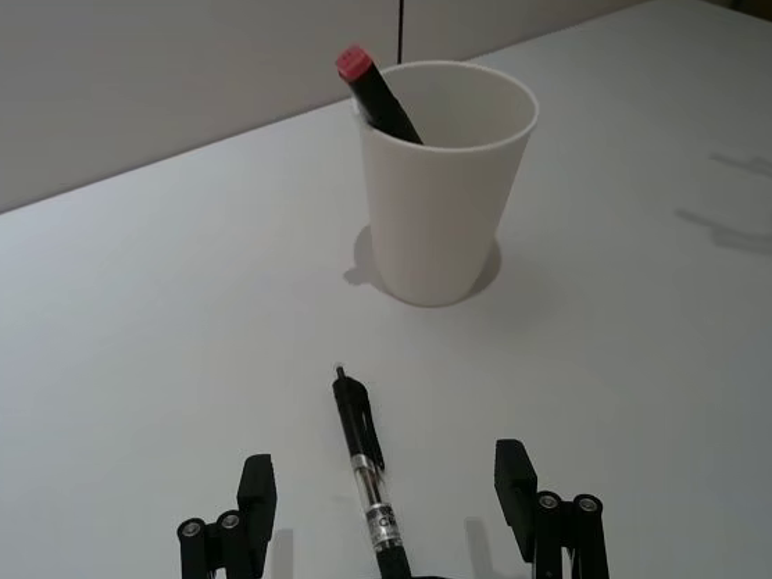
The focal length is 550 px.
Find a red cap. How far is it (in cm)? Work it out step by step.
Location: (354, 63)
Endpoints: (340, 75), (364, 52)
Apparent size = sqrt((364 - 340)**2 + (75 - 52)**2) = 33 px
Physical size ~ 1.3 cm
Depth = focal length * physical size / apparent size = 550 * 1.3 / 33 = 21.7 cm
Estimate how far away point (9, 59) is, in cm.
33.8
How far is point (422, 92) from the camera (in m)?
0.29
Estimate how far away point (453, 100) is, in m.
0.30
